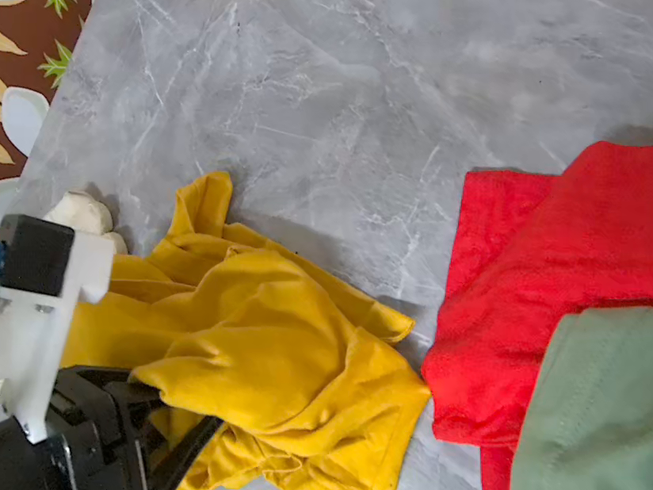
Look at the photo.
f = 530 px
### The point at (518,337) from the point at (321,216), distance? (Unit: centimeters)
About 17.2 cm.

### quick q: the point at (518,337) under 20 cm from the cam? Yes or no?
No.

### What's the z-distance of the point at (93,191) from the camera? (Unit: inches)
About 20.6 in.

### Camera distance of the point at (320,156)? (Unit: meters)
About 0.412 m.

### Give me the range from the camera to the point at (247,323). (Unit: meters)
About 0.306 m.

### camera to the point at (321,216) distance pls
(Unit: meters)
About 0.396 m.

